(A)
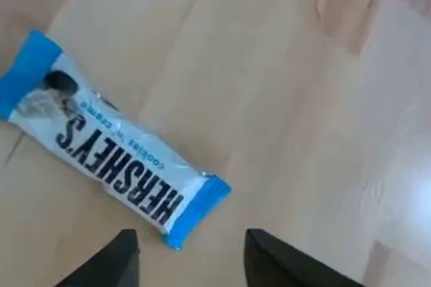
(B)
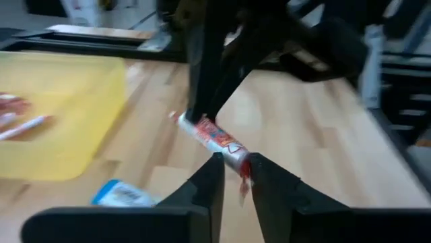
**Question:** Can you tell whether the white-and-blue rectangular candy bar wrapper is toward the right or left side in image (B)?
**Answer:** left

